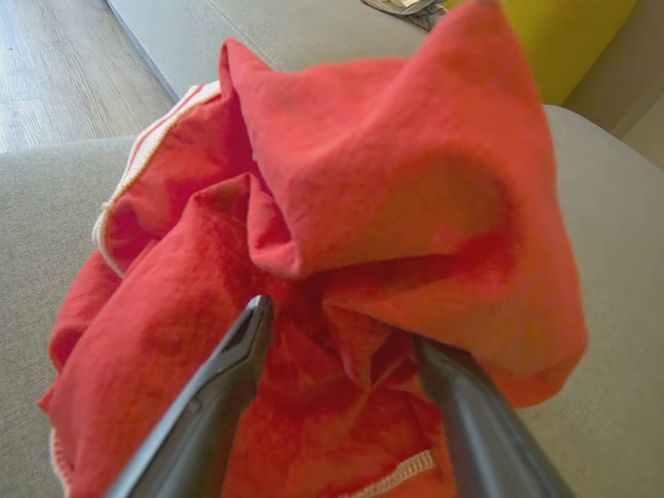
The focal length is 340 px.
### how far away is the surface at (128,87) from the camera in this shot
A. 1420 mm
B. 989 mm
B.

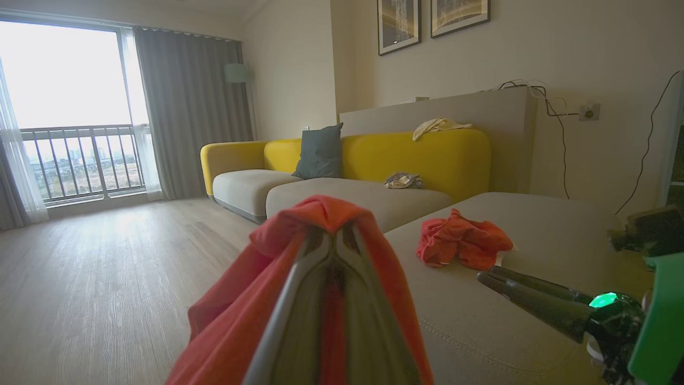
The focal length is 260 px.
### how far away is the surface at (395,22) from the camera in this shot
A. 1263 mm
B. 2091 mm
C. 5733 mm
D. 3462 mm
B.

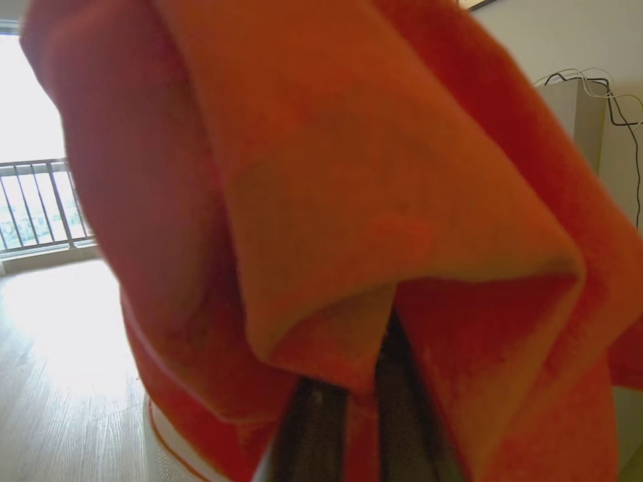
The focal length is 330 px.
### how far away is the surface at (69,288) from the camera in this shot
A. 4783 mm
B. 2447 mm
B.

